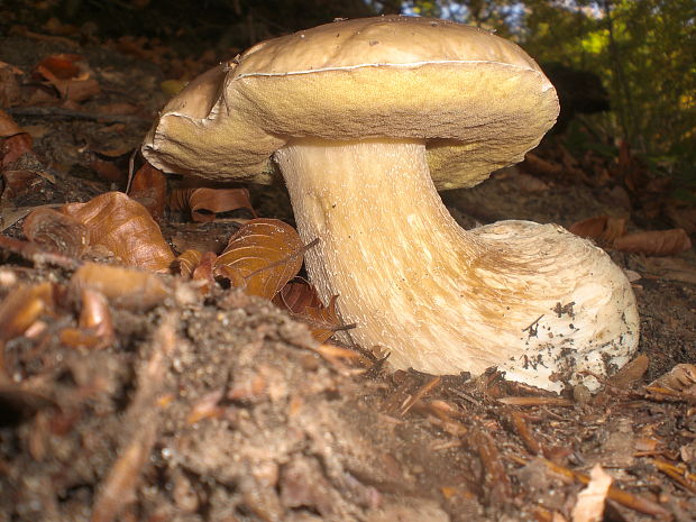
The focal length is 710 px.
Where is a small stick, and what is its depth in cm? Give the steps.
Location: (612, 490)
Edges: (510, 455), (669, 515)
Span in pixels = √((669 - 510)² + (515 - 455)²) = 170 px
Physical span ≈ 4.2 cm
Distance from the camera = focal length · physical span / span in pixels = 710 · 4.2 / 170 = 17.5 cm
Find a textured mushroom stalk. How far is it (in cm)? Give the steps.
Location: (450, 269)
Edges: (275, 158), (625, 360)
Span in pixels = √((625 - 275)² + (360 - 158)²) = 404 px
Physical span ≈ 14.0 cm
Distance from the camera = focal length · physical span / span in pixels = 710 · 14.0 / 404 = 24.6 cm
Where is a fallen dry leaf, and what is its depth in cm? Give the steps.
Location: (124, 230)
Edges: (72, 203), (171, 263)
Span in pixels = √((171 - 72)² + (263 - 203)²) = 116 px
Physical span ≈ 3.8 cm
Distance from the camera = focal length · physical span / span in pixels = 710 · 3.8 / 116 = 23.3 cm
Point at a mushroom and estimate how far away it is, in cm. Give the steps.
Location: (388, 201)
Edges: (244, 53), (617, 366)
Span in pixels = √((617 - 244)² + (366 - 53)²) = 487 px
Physical span ≈ 16.6 cm
Distance from the camera = focal length · physical span / span in pixels = 710 · 16.6 / 487 = 24.2 cm
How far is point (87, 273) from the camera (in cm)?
16.9
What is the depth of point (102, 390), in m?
0.154
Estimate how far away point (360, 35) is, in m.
0.197
